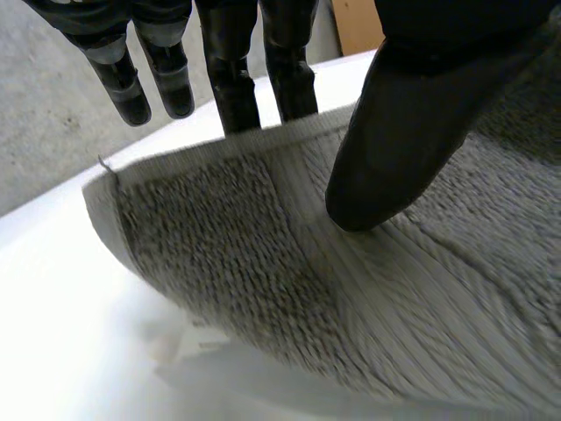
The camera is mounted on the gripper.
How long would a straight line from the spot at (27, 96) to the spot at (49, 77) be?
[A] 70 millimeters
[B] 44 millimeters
B
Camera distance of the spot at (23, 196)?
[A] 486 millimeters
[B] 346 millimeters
A
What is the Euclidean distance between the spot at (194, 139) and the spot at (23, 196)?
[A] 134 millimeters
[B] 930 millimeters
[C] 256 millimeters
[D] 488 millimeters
C
